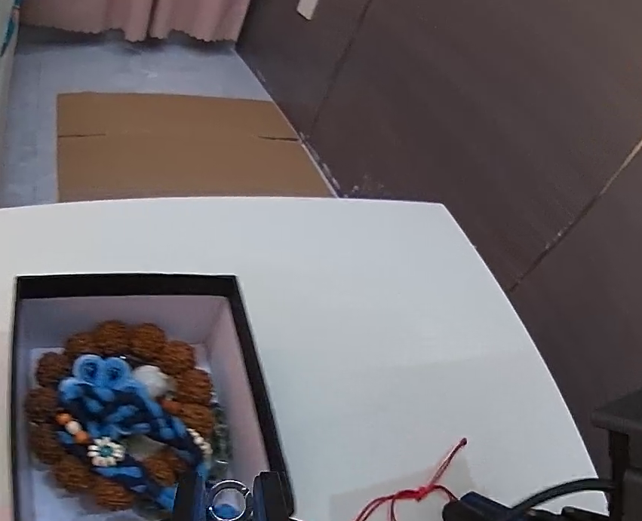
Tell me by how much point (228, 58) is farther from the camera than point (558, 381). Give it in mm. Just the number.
960
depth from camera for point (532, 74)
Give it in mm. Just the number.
740
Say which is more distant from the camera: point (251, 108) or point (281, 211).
point (251, 108)
